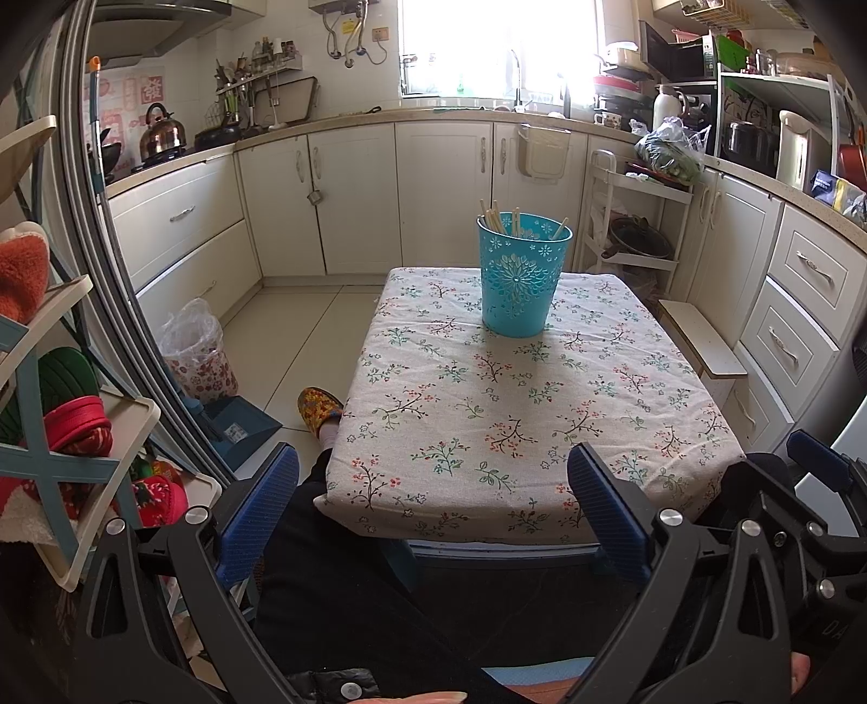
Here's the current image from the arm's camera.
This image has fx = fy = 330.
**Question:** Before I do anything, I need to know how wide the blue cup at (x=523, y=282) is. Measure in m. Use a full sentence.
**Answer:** The real width of the blue cup at (x=523, y=282) is roughly 0.113m.

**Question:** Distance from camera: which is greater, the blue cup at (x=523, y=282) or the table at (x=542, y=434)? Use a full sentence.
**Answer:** Between the blue cup at (x=523, y=282) and the table at (x=542, y=434), the more distant from the lens is the blue cup.

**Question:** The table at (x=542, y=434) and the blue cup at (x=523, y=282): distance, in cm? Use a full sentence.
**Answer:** The table at (x=542, y=434) and the blue cup at (x=523, y=282) are 20.0cm apart.

